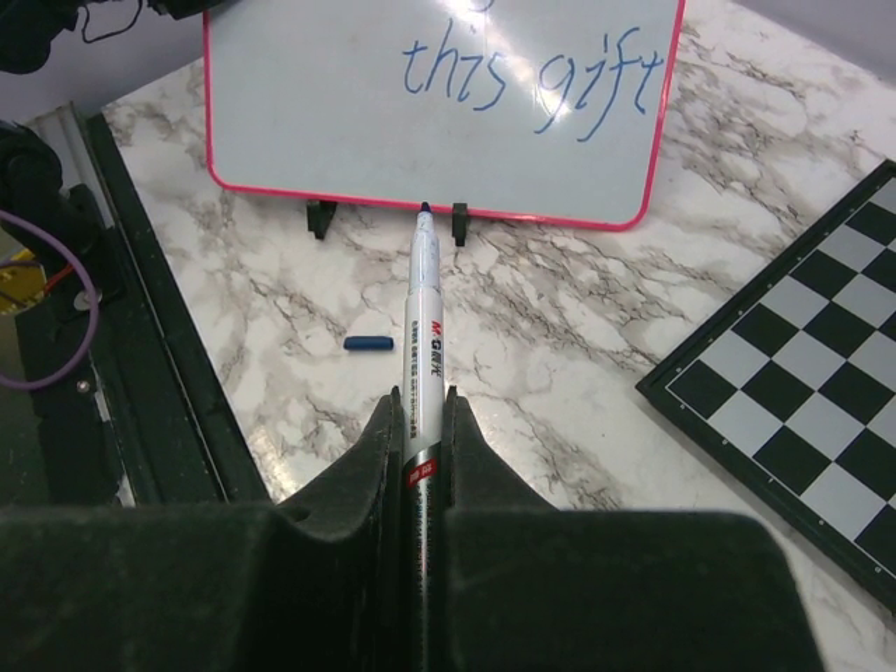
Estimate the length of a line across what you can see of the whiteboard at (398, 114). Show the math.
Actual span: about 41.4 cm
Opposite edges: (207, 114), (662, 114)
Span in the image = 662 - 207 = 455 px
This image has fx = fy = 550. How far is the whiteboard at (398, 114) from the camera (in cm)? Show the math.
Depth = focal length * actual span / span in the image = 550 * 41.4 / 455 = 50.0 cm
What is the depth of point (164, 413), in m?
0.478
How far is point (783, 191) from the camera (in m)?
0.495
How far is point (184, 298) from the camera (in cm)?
54.2
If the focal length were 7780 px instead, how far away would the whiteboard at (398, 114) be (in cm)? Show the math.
Depth = focal length * actual span / span in the image = 7780 * 41.4 / 455 = 707.9 cm
